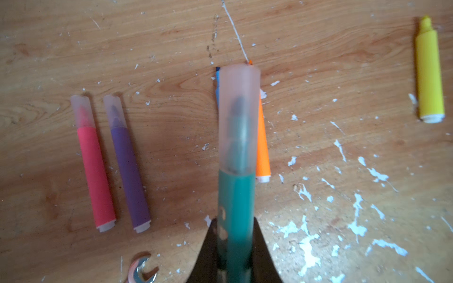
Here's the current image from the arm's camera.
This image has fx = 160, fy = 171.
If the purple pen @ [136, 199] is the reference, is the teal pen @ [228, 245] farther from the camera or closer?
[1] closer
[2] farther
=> [1] closer
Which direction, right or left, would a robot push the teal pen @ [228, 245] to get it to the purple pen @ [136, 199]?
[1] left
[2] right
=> [1] left
